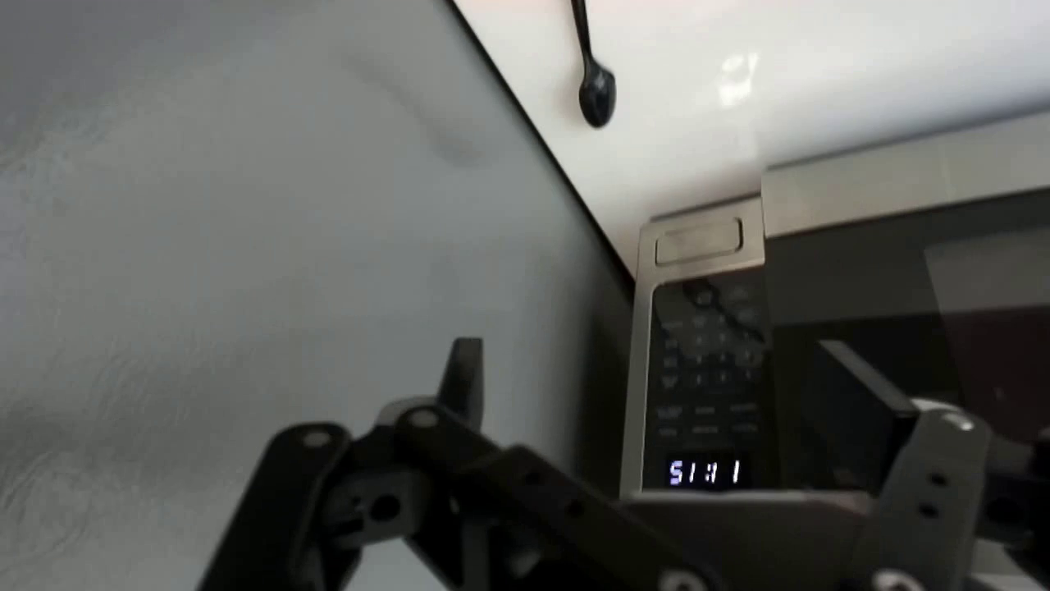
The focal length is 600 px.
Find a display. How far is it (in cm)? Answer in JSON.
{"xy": [709, 470], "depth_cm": 36.3}
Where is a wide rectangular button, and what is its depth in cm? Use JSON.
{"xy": [705, 240], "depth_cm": 45.8}
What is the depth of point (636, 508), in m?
0.09
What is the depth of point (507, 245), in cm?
47.1
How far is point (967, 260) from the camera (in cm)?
33.8
